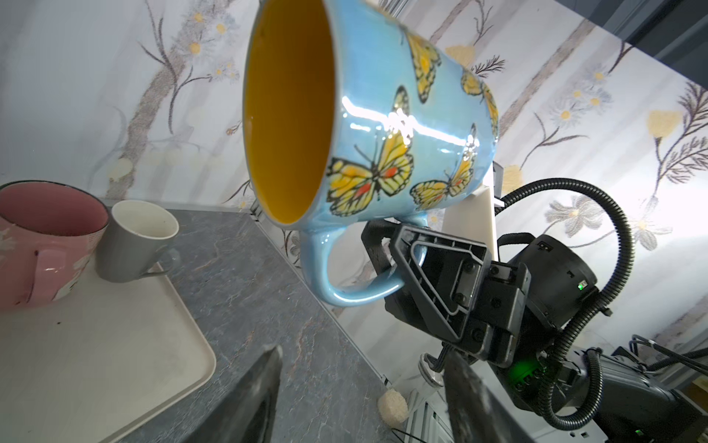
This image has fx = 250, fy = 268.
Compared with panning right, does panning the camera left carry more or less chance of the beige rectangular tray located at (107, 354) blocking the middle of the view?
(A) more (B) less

A

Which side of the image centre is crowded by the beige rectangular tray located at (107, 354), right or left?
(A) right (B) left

B

